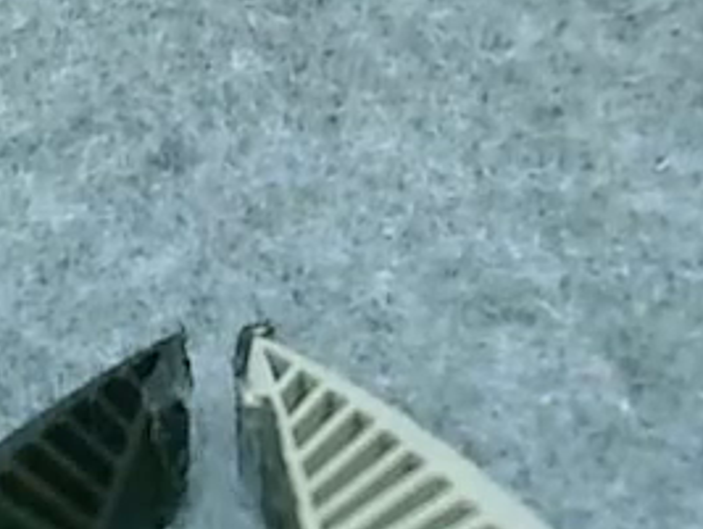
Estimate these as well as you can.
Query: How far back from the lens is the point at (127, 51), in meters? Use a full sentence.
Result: Along the camera's viewing axis, the point at (127, 51) is 0.132 meters out.
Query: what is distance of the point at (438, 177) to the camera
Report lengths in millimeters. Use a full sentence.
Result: The point at (438, 177) appears at a camera distance of 129 millimeters.
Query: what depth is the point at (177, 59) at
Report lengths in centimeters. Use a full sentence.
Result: Measured from the camera, the point at (177, 59) is 13.2 centimeters away.
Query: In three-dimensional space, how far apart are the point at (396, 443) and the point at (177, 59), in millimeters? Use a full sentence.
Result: The actual distance between the point at (396, 443) and the point at (177, 59) is close to 52 millimeters.
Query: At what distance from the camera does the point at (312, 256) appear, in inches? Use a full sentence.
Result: From where the picture was taken, the point at (312, 256) is about 5.1 inches away.
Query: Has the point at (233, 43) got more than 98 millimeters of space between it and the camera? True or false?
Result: true
